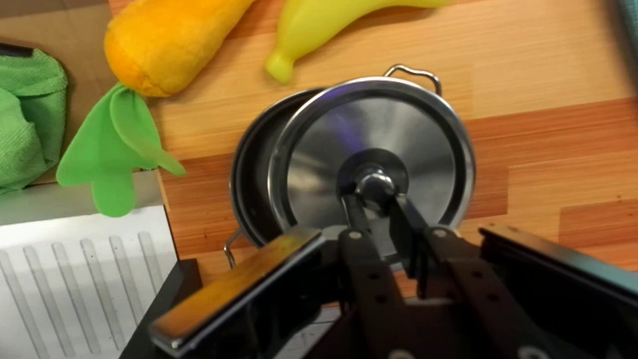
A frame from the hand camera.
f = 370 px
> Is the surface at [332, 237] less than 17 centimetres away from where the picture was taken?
yes
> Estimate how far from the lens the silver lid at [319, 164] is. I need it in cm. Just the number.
17.7
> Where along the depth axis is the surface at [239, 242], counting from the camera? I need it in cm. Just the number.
22.8
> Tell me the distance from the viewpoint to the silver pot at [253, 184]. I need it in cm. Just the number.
19.4
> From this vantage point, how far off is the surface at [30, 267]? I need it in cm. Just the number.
23.2
